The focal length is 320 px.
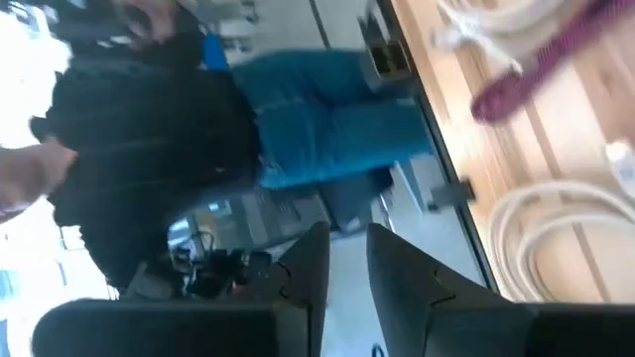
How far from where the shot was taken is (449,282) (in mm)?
66

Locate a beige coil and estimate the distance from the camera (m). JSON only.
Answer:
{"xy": [559, 240], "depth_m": 0.270}

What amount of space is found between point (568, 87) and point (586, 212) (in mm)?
96

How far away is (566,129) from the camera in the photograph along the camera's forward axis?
0.795ft

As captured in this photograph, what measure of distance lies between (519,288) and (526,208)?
3.43 inches

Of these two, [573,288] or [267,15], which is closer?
[573,288]

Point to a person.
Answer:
(198, 129)

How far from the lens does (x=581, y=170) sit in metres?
0.24

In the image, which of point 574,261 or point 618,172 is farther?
point 574,261

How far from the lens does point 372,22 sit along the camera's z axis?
0.40 metres

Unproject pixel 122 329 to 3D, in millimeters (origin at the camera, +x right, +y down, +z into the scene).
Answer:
(-22, 17, 35)

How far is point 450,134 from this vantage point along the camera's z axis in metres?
0.34

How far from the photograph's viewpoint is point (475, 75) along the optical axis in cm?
29.9

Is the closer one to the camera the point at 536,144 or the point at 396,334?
the point at 396,334

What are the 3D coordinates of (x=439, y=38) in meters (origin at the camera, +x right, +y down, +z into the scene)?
(0.122, -0.143, 0.324)

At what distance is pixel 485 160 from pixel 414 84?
4.78 inches

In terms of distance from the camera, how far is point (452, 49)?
0.32 metres

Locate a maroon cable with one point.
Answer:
(551,59)

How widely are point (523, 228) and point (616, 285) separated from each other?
0.07 m

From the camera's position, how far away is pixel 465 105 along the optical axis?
12.53 inches
